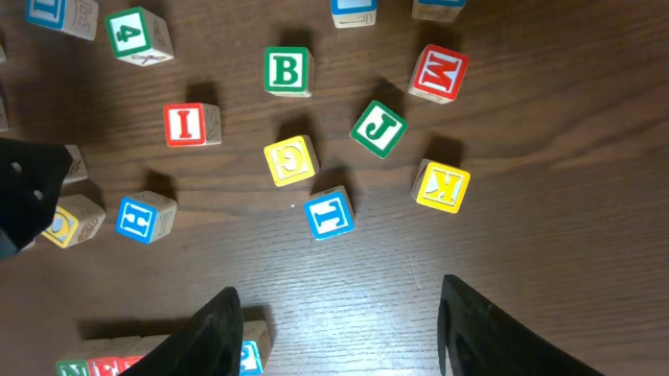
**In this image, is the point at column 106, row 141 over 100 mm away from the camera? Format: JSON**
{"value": true}

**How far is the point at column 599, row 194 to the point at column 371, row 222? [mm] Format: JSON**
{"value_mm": 173}

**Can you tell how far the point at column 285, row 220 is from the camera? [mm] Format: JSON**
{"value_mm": 281}

